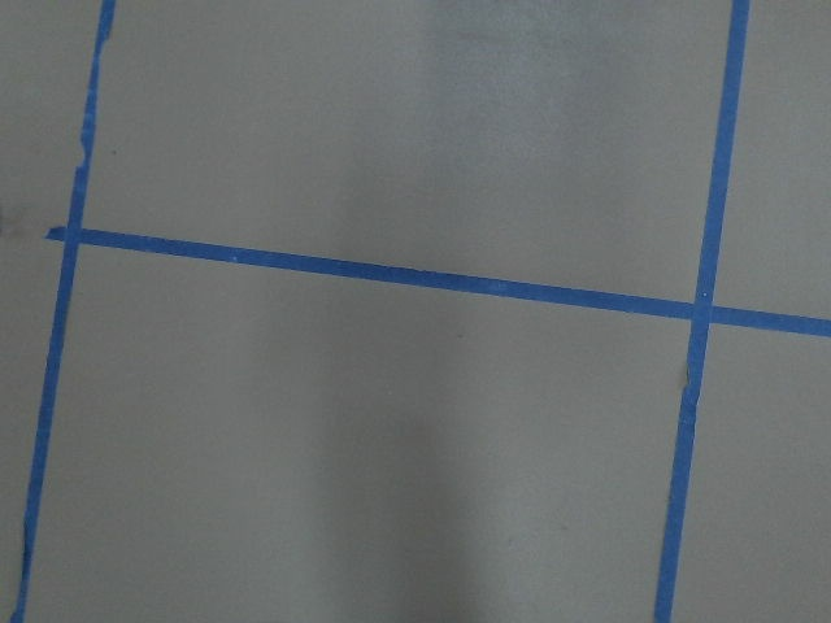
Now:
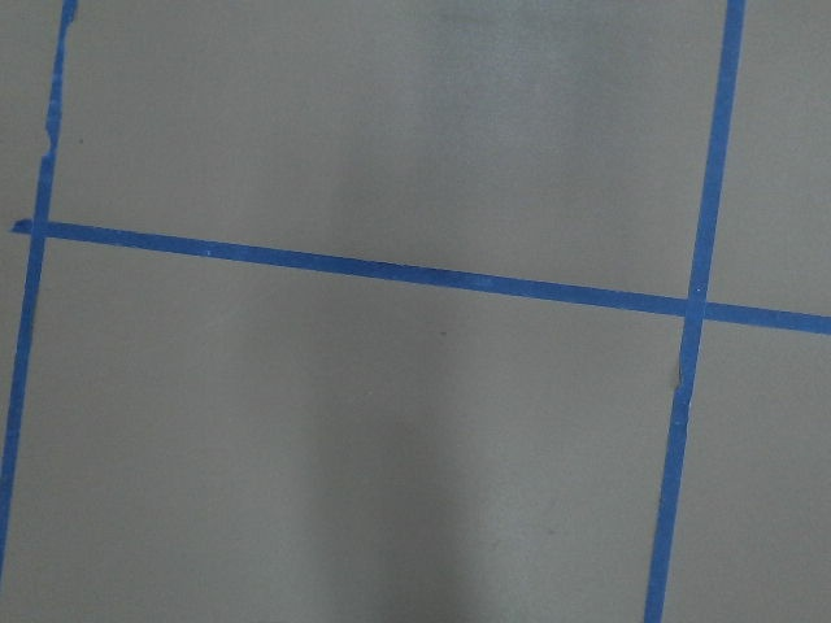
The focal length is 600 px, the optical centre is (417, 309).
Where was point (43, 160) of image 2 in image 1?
[77, 170]
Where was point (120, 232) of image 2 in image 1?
[149, 239]
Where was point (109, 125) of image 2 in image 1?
[141, 137]
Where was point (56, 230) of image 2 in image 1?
[89, 237]
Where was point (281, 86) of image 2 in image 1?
[305, 100]
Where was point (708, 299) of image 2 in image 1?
[714, 303]
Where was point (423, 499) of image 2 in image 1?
[440, 496]
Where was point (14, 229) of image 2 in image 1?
[48, 236]
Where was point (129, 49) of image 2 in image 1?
[160, 66]
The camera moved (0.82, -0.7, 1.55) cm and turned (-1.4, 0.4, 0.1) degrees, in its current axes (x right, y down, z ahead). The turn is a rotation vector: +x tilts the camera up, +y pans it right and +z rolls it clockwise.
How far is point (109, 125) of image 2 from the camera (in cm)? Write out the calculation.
In image 1: (141, 137)
Lens distortion: small
Without the rotation = (141, 137) rotated by (1.4, -0.4, -0.1) degrees = (134, 121)
Disparity in x = 134 − 109 = 25 px
Pixels from centre = 134 − 417 = -283 px
Depth = (focal length × move right − pixels from centre × move ahead) / disparity = (600 × 0.82 − (-283) × 1.55) / 25 = (492 − (-438.65)) / 25 = 930.65 / 25 = 37.2 cm
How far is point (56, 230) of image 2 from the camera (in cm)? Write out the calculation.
In image 1: (89, 237)
Lens distortion: small
Without the rotation = (89, 237) rotated by (1.4, -0.4, -0.1) degrees = (82, 222)
Disparity in x = 82 − 56 = 26 px
Pixels from centre = 82 − 417 = -335 px
Depth = (focal length × move right − pixels from centre × move ahead) / disparity = (600 × 0.82 − (-335) × 1.55) / 26 = (492 − (-519.25)) / 26 = 1011.25 / 26 = 38.9 cm
